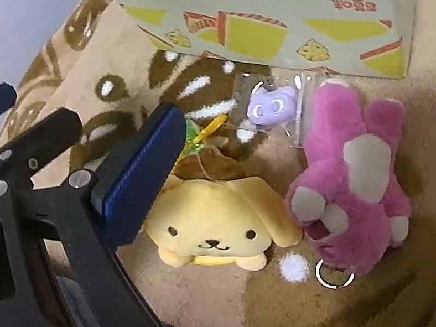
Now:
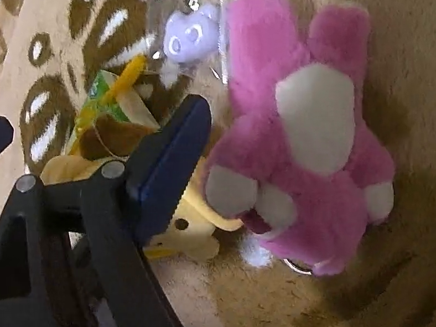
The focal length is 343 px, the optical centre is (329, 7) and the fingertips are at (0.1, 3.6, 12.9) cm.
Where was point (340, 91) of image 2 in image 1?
[383, 153]
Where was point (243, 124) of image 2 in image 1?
[320, 165]
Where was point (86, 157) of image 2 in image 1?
[181, 177]
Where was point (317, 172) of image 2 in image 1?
[364, 200]
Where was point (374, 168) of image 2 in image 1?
[398, 206]
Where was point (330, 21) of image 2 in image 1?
[380, 109]
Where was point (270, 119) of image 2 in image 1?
[339, 163]
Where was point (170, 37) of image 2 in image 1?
[254, 105]
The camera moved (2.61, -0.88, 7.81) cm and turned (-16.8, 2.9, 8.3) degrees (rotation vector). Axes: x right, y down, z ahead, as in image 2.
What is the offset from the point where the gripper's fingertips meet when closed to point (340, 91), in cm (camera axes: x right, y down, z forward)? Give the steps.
In image 1: (383, 153)
Lens distortion: too large to triangulate
Depth ≈ 13.0 cm
Right of the camera = (x − centre x) × depth ÷ focal length = (340 − 329) × 13.0 ÷ 343 = 0.4 cm
Down from the camera = (y − centre y) × depth ÷ focal length = (91 − 7) × 13.0 ÷ 343 = 3.2 cm
Offset = (right, down, depth) − fingertips = (0.4, 3.2, 13.0) − (0.1, 3.6, 12.9) = (0.3, -0.4, 0.1) cm
Would closing now pinch that exact spot? yes
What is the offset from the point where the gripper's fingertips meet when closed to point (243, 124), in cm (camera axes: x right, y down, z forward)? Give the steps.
In image 1: (320, 165)
Lens distortion: too large to triangulate
Depth ≈ 11.6 cm
Right of the camera ≈ -3.1 cm
Down from the camera ≈ 4.2 cm
Offset = (right, down, depth) − fingertips = (-3.1, 4.2, 11.6) − (0.1, 3.6, 12.9) = (-3.2, 0.6, -1.3) cm
Would closing now pinch that exact spot? maybe
